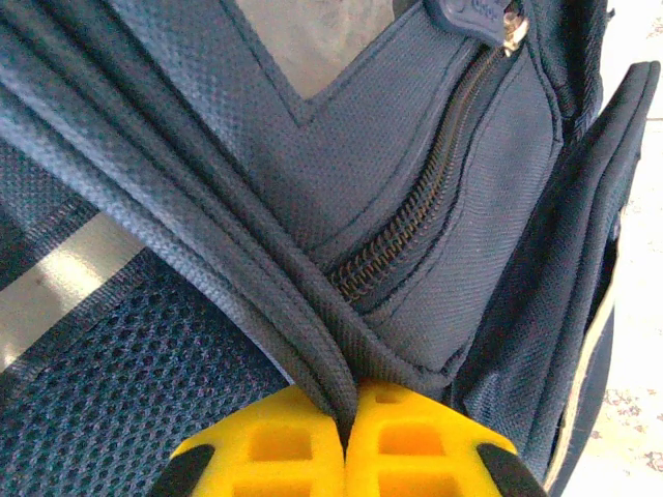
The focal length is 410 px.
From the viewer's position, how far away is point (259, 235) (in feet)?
0.259

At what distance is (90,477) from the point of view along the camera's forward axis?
100 millimetres

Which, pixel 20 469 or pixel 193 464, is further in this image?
pixel 20 469

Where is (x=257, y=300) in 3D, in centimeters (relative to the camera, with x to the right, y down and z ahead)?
(-1.4, 0.9, 7.0)

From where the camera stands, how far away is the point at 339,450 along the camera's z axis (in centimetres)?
6.2

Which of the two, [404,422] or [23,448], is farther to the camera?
[23,448]

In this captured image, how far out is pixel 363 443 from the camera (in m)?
0.063

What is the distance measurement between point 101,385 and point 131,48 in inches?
3.13

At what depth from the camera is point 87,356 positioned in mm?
98

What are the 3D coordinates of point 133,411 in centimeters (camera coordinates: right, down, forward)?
(-5.2, 4.2, 10.4)

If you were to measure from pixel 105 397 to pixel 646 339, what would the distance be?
67.1cm

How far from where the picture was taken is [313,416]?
7.2cm

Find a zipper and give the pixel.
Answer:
(414, 223)

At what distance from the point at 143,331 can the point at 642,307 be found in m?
0.669

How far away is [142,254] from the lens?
10.2cm

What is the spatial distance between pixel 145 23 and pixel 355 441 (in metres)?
0.075

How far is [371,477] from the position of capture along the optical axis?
0.055 meters
